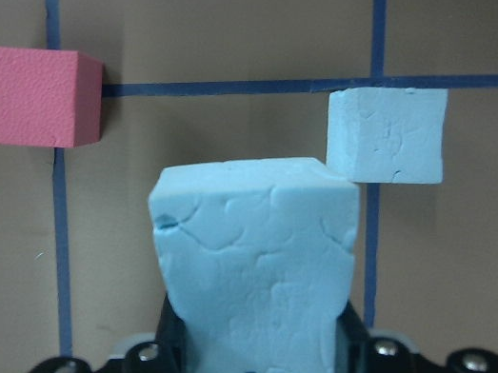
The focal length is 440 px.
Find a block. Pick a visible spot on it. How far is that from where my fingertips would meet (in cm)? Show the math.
Where the fingertips would meet: at (252, 308), depth ≈ 16.0 cm
Block: at (255, 234), depth ≈ 12.8 cm
Ahead = object depth - fingertip depth = 12.8 - 16.0 = -3.2 cm
Right of the fingertips ≈ -0.2 cm
Down from the fingertips ≈ -3.3 cm
Distance = sqrt(ahead^2 + right^2 + down^2) = sqrt((-3.2)^2 + (-0.2)^2 + (-3.3)^2) = 4.6 cm
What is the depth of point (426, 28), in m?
0.33
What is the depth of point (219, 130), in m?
0.33
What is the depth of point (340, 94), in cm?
30.6
